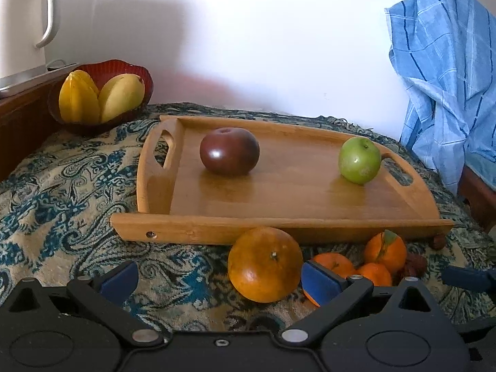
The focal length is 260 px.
In standard pixel coordinates, does the white kettle at (24, 58) have a larger x-coordinate than the large orange at (265, 258)?

No

After swapping the green apple at (360, 158) with the large orange at (265, 258), is the green apple at (360, 158) on the right or left side of the large orange at (265, 258), as seen by the camera?

Left

To separate the white kettle at (24, 58) from the green apple at (360, 158) by inserting the gripper between them, on which side of the white kettle at (24, 58) does it enter in the image, left or right?

Right

In a top-to-bottom list of what's in the photo, would the green apple at (360, 158) be placed after the large orange at (265, 258)?

No

Using top-left origin pixel coordinates, which of the large orange at (265, 258) or the dark red apple at (229, 150) has the minimum vertical coordinate?

The dark red apple

